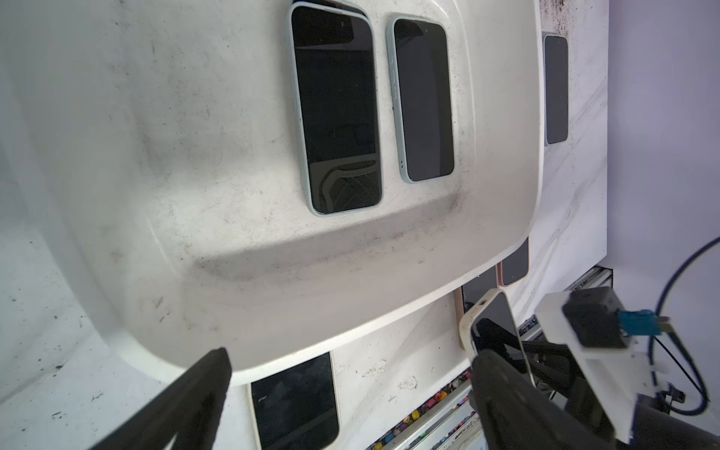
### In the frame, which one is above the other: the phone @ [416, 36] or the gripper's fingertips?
the phone @ [416, 36]

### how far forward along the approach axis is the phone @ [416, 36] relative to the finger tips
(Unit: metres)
0.245

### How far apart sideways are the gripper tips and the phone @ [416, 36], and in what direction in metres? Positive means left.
-0.063

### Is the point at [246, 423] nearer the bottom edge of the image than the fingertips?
yes

